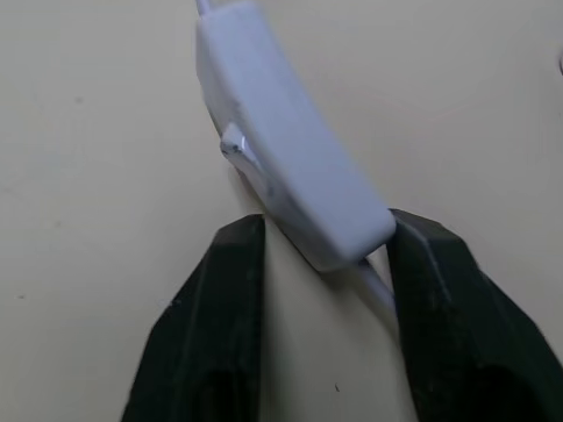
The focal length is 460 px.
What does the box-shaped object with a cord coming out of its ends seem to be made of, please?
It seems to be made of hard, smooth plastic.
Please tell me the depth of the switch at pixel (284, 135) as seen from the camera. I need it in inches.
3.4
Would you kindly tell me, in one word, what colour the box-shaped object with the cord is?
White
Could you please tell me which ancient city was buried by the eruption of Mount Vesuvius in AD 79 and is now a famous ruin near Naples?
The ancient city was Pompeii.
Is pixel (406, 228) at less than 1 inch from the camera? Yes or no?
No
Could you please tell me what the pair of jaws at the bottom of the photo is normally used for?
They are used for grasping and picking up objects.
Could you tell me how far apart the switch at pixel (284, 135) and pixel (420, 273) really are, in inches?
1.4
